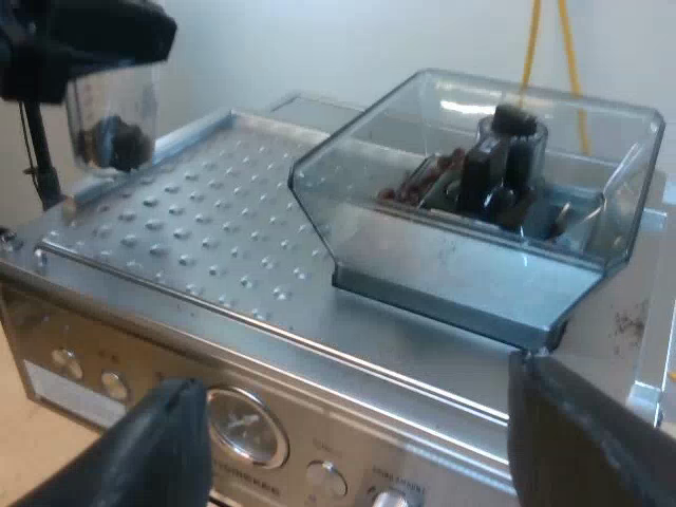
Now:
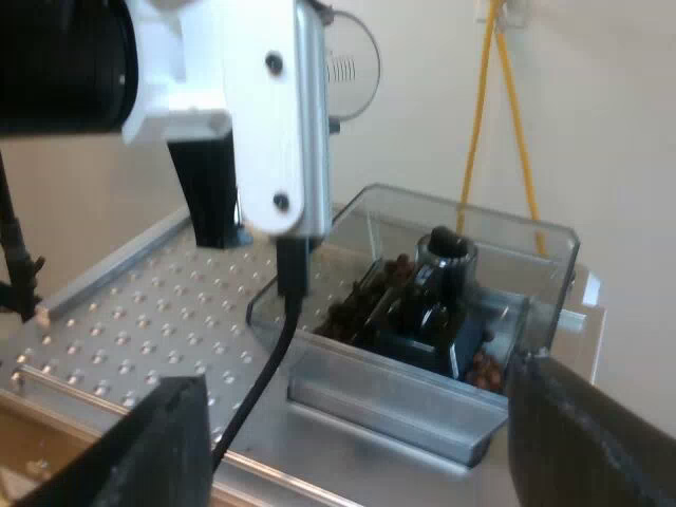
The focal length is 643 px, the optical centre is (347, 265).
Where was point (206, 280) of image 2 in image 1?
[243, 176]
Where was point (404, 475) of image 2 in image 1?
[463, 361]
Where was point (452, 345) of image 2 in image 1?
[520, 225]
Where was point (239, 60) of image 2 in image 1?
out of view
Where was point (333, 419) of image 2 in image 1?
[382, 305]
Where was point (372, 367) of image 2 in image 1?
[431, 231]
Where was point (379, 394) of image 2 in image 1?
[437, 269]
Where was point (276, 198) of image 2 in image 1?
out of view
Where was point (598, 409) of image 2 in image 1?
on the gripper
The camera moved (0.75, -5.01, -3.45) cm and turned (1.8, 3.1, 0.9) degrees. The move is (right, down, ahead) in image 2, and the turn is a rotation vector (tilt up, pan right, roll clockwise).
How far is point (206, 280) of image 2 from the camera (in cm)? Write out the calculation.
In image 1: (243, 176)
Lens distortion: small
Without the rotation = (243, 176) rotated by (-1.8, -3.1, -0.9) degrees = (206, 198)
Parallax in y = 198 - 280 = -82 px
Pixels from centre = 198 - 265 = -67 px
Depth = (focal length × move down - pixels from centre × move ahead) / parallax = (643 × (-5.01) - (-67) × (-3.45)) / (-82) = (-3221.43 - 231.15) / (-82) = -3452.58 / (-82) = 42.1 cm
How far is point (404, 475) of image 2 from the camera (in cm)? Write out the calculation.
In image 1: (463, 361)
Lens distortion: small
Without the rotation = (463, 361) rotated by (-1.8, -3.1, -0.9) degrees = (430, 379)
Parallax in y = 379 - 475 = -96 px
Pixels from centre = 379 - 265 = 114 px
Depth = (focal length × move down - pixels from centre × move ahead) / parallax = (643 × (-5.01) - 114 × (-3.45)) / (-96) = (-3221.43 - (-393.3)) / (-96) = -2828.13 / (-96) = 29.5 cm
